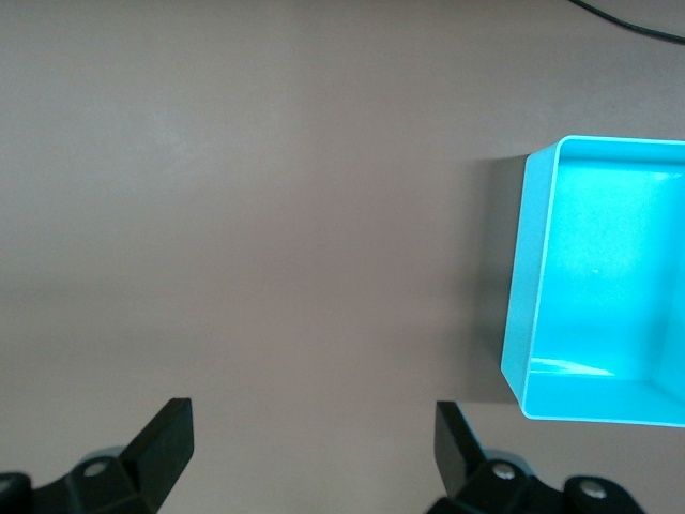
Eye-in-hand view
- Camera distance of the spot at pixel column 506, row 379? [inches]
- 20.8 in, roughly.
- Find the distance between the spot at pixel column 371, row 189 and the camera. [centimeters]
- Close to 54.1 cm.
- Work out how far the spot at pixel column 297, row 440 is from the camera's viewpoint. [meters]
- Approximately 0.597 m.
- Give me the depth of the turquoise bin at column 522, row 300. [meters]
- It's roughly 0.492 m from the lens.
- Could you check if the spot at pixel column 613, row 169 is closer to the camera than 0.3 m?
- nope
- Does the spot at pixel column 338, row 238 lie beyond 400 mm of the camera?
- yep
